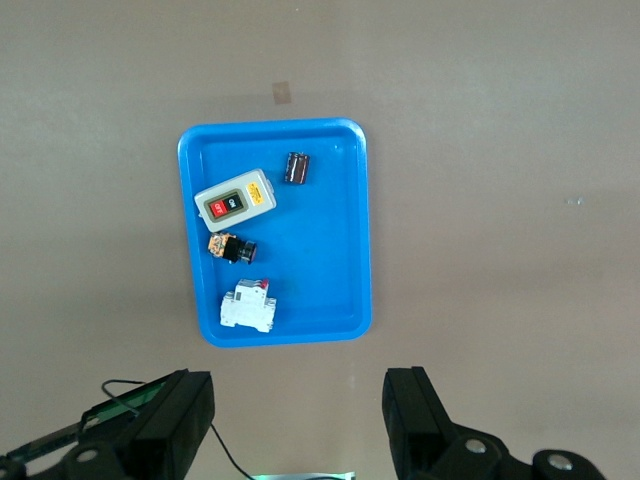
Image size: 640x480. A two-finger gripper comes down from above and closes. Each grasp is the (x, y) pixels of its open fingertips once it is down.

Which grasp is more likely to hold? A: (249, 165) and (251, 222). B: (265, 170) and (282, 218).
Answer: A

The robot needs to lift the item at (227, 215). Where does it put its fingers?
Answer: [[226, 173], [249, 224]]

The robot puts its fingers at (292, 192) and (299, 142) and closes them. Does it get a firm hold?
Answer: Yes

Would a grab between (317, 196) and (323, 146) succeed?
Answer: No

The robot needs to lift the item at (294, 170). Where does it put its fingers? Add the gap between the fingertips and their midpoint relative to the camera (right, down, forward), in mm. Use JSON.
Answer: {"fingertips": [[280, 164], [314, 171]], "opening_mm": 50, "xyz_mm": [-38, -112, 570]}

